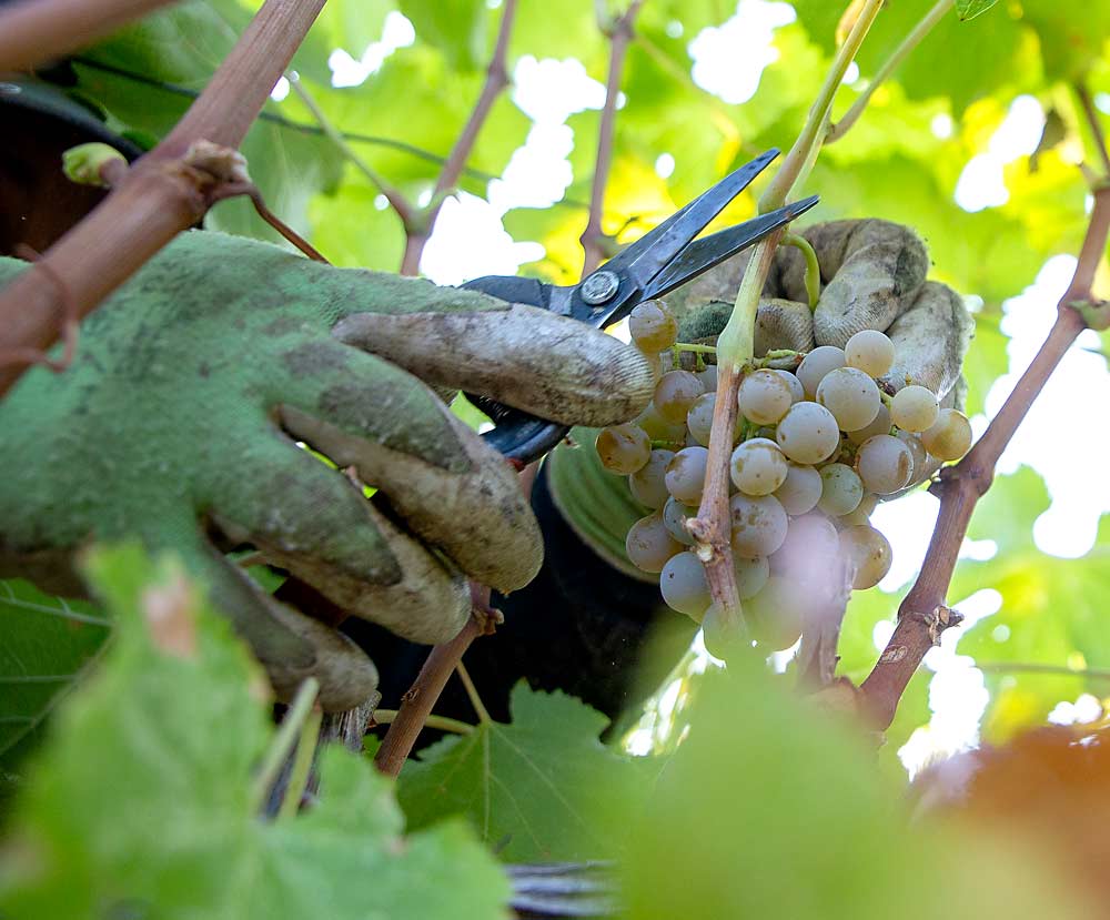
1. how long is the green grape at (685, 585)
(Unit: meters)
about 0.019 m
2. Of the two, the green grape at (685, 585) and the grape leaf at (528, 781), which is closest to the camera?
the green grape
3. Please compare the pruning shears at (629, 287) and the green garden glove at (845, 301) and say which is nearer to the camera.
the pruning shears
